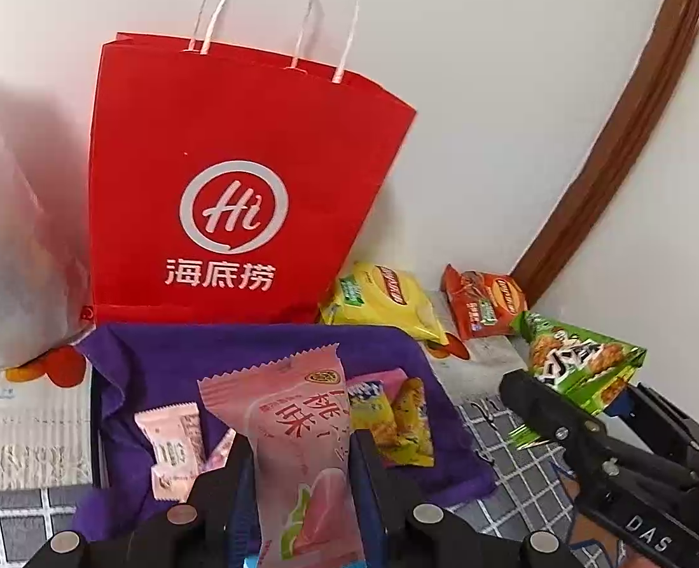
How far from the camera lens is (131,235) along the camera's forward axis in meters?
0.26

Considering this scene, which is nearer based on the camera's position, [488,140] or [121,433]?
[121,433]

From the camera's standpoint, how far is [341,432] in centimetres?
10.6

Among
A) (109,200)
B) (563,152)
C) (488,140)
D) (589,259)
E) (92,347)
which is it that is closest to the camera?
(109,200)

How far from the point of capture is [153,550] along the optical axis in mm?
51

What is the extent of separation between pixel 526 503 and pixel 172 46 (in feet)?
1.84

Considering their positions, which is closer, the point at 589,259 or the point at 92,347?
the point at 92,347

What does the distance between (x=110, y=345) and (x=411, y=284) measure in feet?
1.25

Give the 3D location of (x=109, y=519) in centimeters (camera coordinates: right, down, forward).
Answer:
(-14.5, 14.1, 17.3)

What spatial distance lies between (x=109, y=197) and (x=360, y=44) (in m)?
0.27

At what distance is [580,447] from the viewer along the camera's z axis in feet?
0.39

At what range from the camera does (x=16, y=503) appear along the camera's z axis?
16.2cm

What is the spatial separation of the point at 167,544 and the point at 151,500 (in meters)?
0.22

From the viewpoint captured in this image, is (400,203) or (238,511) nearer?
(238,511)

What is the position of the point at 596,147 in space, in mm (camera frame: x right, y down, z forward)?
(427, -247, 548)

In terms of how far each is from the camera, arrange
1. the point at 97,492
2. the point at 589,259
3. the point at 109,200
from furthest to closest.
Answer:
the point at 589,259 → the point at 109,200 → the point at 97,492

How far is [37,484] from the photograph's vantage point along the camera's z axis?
0.19m

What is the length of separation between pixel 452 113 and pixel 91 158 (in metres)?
0.38

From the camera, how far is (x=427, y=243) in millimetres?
567

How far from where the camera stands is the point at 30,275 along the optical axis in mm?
227

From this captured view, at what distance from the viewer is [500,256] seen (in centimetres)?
66.5

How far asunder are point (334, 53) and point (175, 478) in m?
0.39

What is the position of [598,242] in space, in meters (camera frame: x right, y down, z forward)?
(0.444, -0.089, 0.594)
